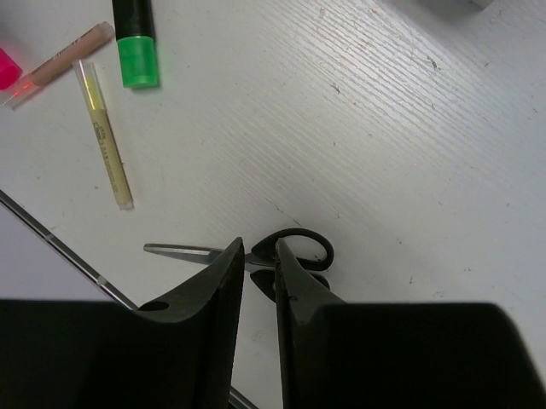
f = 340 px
**Question:** How far is the scissors from where the fingertips are, in millimetres?
**Answer:** 111 millimeters

**Question:** How far is the tube at (86, 74) from where the fingertips are, in millimetres?
**Answer:** 212 millimeters

